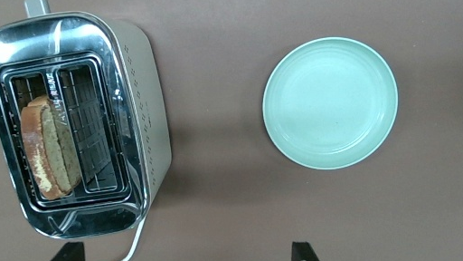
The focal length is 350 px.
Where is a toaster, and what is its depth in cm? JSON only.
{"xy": [91, 64], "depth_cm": 35.9}
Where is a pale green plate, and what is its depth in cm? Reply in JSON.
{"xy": [330, 98], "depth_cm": 53.2}
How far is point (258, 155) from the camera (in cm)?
55.9
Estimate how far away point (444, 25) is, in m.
0.510
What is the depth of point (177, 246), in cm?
59.6
